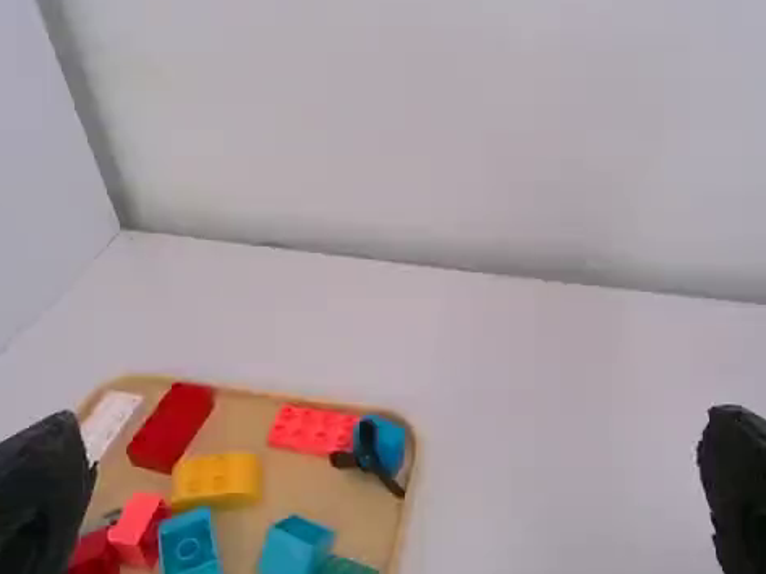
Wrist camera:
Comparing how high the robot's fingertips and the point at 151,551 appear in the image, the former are higher.
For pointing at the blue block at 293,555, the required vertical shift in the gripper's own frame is down.
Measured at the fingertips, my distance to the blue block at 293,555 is 32.2cm.
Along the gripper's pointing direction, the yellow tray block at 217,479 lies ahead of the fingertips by 22.9cm.
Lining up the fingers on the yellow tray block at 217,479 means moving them 11.7cm to the left and 27.1cm down.
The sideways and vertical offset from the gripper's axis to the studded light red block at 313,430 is 5.8cm to the left and 27.1cm down.
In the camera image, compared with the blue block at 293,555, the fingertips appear higher.
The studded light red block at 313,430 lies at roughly 45.9cm from the camera.
